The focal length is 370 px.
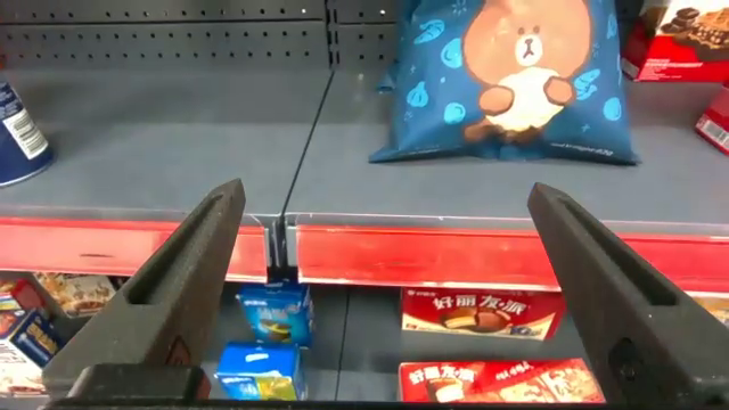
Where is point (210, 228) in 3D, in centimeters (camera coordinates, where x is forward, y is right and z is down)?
(10.0, -4.1, 0.6)

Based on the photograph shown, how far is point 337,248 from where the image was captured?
261 mm

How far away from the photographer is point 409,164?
0.313m

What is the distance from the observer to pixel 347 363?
24.47 inches

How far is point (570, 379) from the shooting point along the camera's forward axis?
0.479 meters

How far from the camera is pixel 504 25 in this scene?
27.3 cm

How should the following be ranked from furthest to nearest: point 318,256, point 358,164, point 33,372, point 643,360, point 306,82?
point 33,372 → point 306,82 → point 358,164 → point 318,256 → point 643,360

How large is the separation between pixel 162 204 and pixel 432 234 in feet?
0.649

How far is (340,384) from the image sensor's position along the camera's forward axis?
1.963 ft

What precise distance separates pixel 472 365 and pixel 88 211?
46.5cm

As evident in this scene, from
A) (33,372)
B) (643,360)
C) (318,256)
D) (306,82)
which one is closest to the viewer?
(643,360)

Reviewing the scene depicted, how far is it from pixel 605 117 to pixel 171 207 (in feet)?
1.066

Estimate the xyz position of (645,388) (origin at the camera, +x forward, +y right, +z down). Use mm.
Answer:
(72, 54, 36)

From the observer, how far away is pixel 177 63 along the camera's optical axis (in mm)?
503

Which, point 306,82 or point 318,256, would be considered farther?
point 306,82

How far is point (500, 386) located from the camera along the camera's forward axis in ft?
1.556

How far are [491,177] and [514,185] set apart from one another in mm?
18

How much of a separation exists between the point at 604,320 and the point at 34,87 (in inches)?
24.70

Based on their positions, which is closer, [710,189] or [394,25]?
[710,189]

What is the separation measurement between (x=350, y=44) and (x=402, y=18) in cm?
17.9

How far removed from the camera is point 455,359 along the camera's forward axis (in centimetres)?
62.3

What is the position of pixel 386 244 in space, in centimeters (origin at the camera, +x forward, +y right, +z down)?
(25.8, 1.5, 2.8)

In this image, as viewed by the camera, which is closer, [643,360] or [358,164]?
[643,360]
